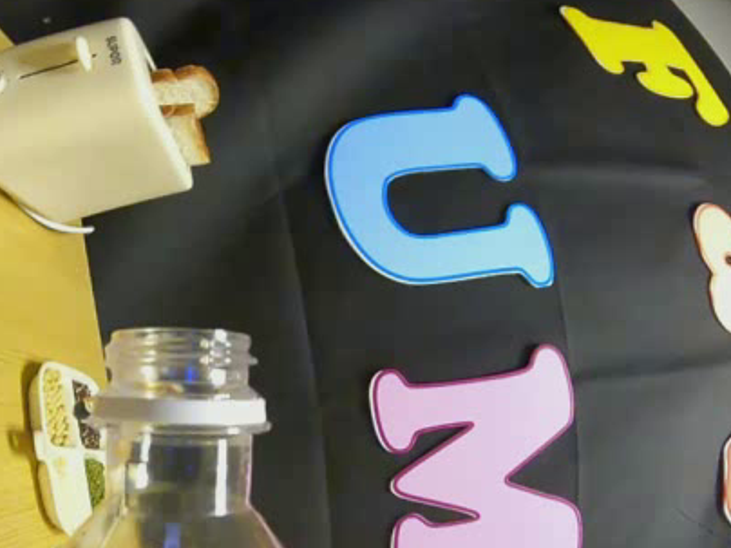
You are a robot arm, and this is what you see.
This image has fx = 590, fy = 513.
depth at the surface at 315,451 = 0.706 m
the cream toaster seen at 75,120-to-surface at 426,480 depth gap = 0.326 m
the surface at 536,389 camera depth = 0.781 m
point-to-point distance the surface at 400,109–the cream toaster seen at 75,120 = 0.572 m
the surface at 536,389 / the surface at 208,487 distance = 0.747 m
